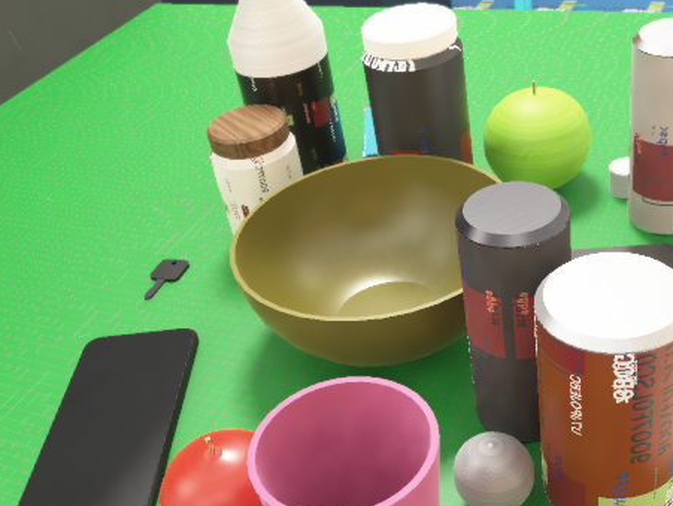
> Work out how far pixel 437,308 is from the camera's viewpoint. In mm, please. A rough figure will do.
It's roughly 461 mm from the lens.
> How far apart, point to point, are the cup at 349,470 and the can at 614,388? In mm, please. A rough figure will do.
Just about 118 mm.
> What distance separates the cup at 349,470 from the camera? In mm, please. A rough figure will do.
383 mm.
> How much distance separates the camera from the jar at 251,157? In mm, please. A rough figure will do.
Estimated at 607 mm.
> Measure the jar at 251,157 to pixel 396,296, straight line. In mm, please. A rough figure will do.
Best guess: 136 mm.
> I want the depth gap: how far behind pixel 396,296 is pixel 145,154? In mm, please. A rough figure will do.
246 mm behind.
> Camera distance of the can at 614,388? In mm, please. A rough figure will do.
349 mm.
